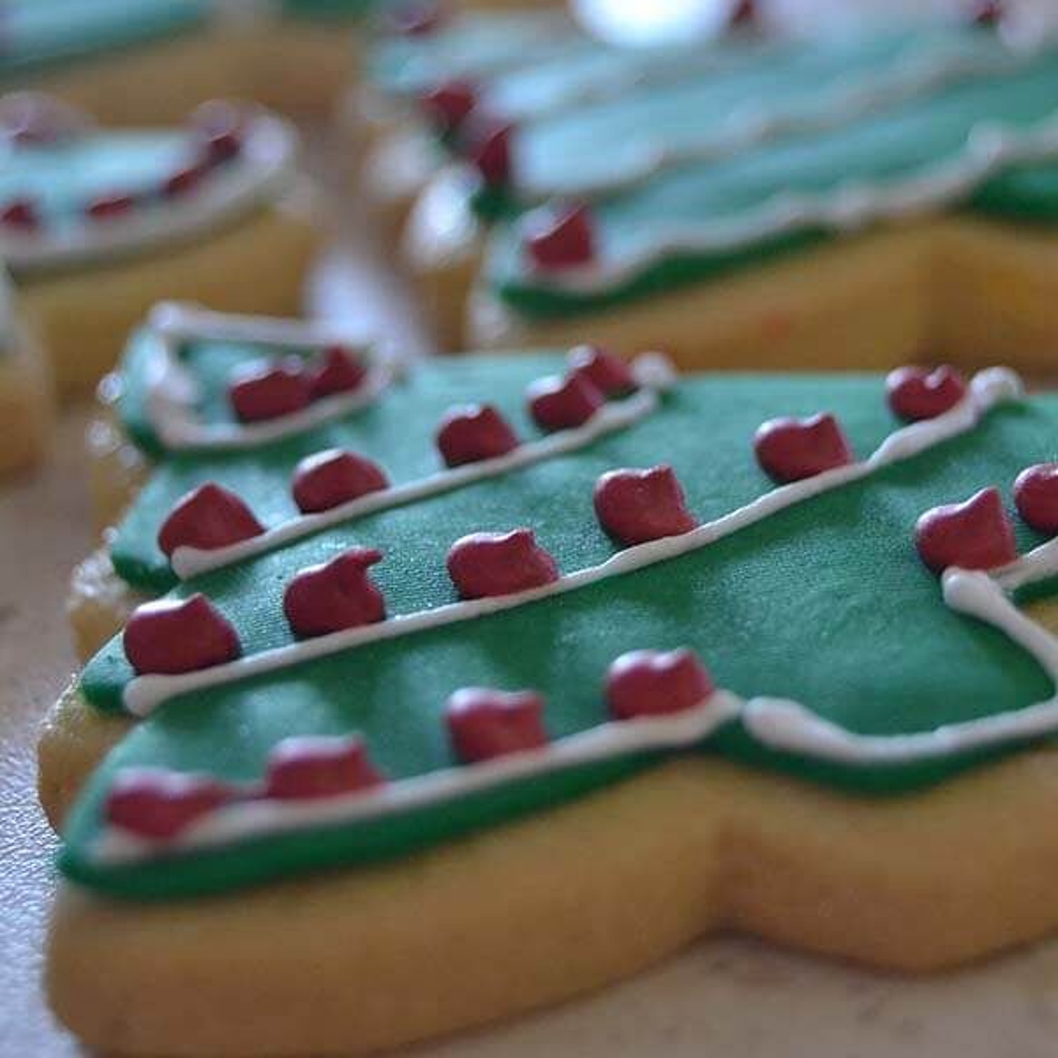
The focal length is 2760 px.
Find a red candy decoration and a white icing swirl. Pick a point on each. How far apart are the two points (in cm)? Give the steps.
Red candy decoration: at (161, 801), depth: about 12.2 cm
White icing swirl: at (616, 566), depth: about 13.8 cm
Gap in the image plane: about 2.3 cm
Depth gap = 13.8 - 12.2 = 1.6 cm
Straight-line distance = sqrt(gap in the image plane^2 + depth gap^2) = sqrt(2.3^2 + 1.6^2) = 2.8 cm
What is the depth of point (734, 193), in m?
0.184
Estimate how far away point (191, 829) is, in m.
0.122
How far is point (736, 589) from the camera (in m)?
0.136
